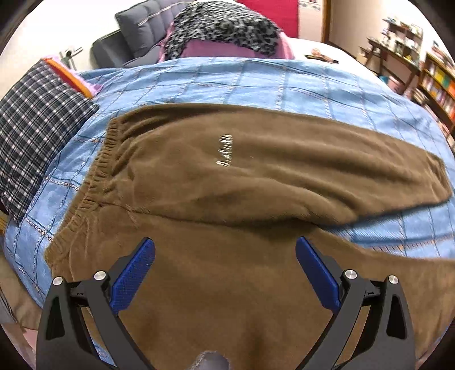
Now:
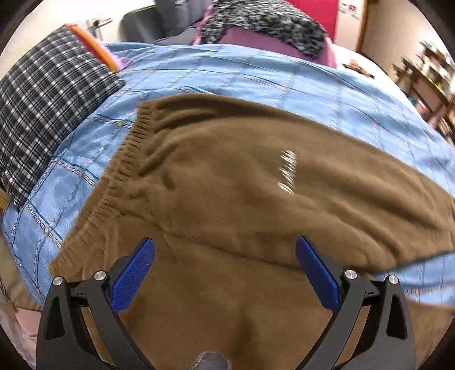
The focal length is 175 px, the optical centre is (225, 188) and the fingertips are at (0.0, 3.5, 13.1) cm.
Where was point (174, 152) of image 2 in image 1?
[135, 152]
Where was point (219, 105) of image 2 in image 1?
[169, 111]
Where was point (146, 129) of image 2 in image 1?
[115, 139]
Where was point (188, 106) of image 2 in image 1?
[145, 117]
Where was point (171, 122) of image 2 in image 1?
[133, 131]
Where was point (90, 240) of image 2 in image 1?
[76, 228]
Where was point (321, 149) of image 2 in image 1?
[259, 128]
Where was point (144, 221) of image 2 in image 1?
[115, 206]
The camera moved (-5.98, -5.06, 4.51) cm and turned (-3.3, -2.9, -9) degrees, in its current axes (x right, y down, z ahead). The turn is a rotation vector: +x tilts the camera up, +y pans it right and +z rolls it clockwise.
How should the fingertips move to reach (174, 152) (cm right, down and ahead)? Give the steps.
In image 1: (135, 152)
Lens distortion: too large to triangulate
Estimated depth ~ 22.6 cm
Right of the camera ~ -6.8 cm
Down from the camera ~ -4.8 cm
Offset = (right, down, depth) - fingertips = (-6.8, -4.8, 22.6) - (0.0, 3.5, 13.1) = (-6.8, -8.3, 9.5) cm
Would the fingertips close on that exact spot? no
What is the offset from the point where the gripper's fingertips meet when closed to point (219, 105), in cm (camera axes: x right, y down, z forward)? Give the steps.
In image 1: (169, 111)
Lens distortion: too large to triangulate
Estimated depth ~ 27.2 cm
Right of the camera ~ -1.0 cm
Down from the camera ~ -14.0 cm
Offset = (right, down, depth) - fingertips = (-1.0, -14.0, 27.2) - (0.0, 3.5, 13.1) = (-1.0, -17.5, 14.1) cm
Would the fingertips close on that exact spot? no
